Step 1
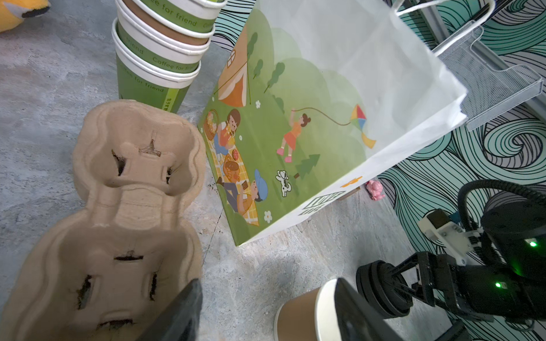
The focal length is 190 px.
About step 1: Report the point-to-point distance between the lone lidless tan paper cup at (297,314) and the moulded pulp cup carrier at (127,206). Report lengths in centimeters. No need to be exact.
About 20 centimeters apart.
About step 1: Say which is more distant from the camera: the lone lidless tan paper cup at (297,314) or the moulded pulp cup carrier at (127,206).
Probably the lone lidless tan paper cup.
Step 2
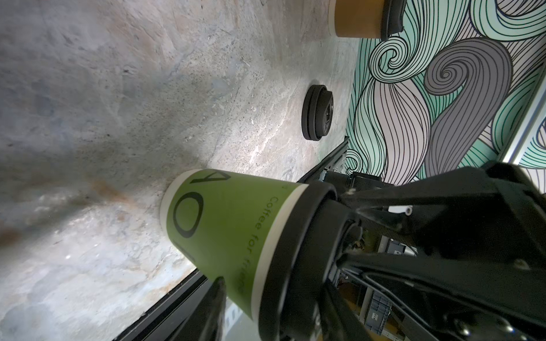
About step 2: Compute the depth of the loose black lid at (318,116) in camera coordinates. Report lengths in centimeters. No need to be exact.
Around 33 centimeters.
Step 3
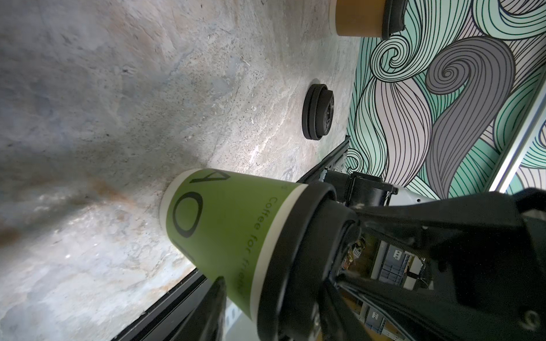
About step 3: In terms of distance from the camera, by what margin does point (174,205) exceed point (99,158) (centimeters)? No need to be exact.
The gap is 3 centimeters.
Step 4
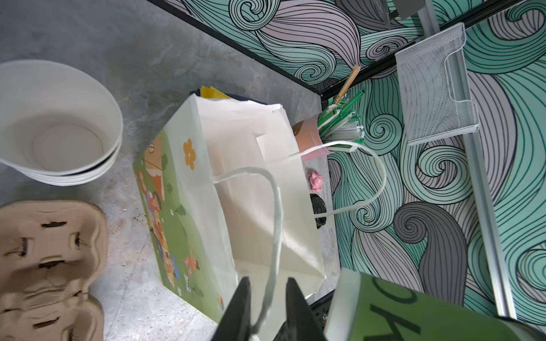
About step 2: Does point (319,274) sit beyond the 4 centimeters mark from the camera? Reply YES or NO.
YES
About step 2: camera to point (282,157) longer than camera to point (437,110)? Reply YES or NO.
NO
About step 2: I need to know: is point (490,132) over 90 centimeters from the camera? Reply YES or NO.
NO
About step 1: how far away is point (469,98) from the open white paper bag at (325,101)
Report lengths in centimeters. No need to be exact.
68 centimeters or so.
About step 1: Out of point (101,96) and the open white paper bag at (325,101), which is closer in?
The open white paper bag at (325,101) is closer to the camera.
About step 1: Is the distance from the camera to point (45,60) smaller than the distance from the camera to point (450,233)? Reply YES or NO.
YES
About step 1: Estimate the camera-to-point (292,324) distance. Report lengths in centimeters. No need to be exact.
22 centimeters.
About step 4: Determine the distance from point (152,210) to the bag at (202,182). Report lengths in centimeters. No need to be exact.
About 20 centimeters.
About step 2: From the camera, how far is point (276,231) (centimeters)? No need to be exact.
9 centimeters, roughly.
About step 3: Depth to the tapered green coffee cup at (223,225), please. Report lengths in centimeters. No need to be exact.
Estimated at 10 centimeters.
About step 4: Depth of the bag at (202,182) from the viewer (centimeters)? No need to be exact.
About 16 centimeters from the camera.
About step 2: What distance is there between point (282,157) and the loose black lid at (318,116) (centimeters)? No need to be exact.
Just about 9 centimeters.
